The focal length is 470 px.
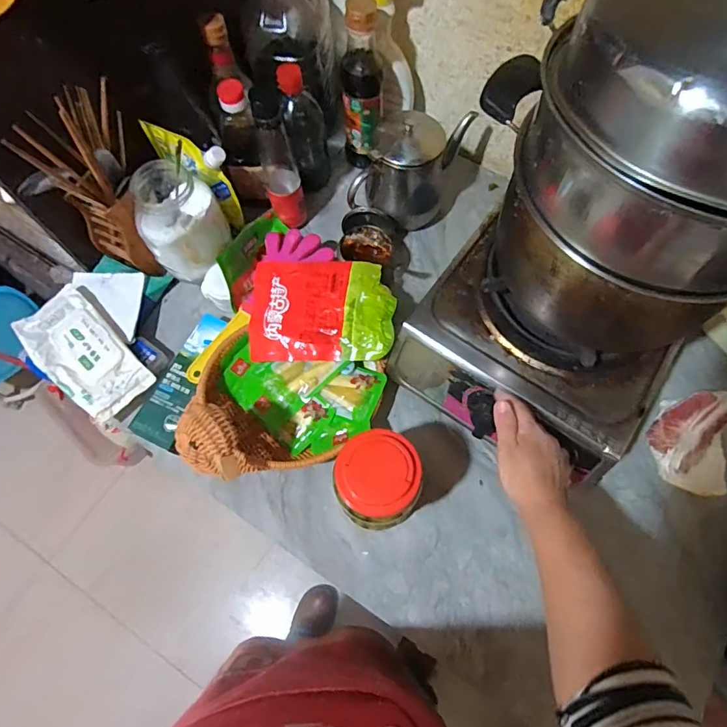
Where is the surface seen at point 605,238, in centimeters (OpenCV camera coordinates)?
(21.9, -11.3, 42.0)

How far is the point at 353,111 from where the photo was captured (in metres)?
0.71

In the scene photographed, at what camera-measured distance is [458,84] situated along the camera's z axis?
73.1 cm

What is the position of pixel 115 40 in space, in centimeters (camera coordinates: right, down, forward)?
(-28.2, -36.7, 56.3)

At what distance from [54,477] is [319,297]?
114.0 centimetres

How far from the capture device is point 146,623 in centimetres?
128.5

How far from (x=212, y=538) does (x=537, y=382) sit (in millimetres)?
1040

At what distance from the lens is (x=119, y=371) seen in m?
0.63

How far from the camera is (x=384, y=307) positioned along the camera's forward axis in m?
0.61

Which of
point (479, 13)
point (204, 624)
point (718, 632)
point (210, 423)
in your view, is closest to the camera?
point (210, 423)

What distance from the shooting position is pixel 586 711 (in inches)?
11.84

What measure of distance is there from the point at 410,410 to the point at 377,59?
48.5 centimetres

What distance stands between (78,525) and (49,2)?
1218mm

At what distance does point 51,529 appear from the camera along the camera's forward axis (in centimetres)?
129.1

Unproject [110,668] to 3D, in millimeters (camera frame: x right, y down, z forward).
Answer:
(-690, 834, 1279)

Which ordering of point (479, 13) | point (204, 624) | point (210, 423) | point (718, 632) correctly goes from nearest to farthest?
point (210, 423), point (718, 632), point (479, 13), point (204, 624)

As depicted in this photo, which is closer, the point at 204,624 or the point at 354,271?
the point at 354,271

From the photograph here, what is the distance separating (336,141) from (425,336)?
18.16 inches

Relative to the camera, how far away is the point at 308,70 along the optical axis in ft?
2.36

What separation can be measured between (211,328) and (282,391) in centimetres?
14.7

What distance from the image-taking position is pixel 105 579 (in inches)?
50.72

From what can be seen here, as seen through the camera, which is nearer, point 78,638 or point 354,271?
point 354,271

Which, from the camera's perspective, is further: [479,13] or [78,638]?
[78,638]
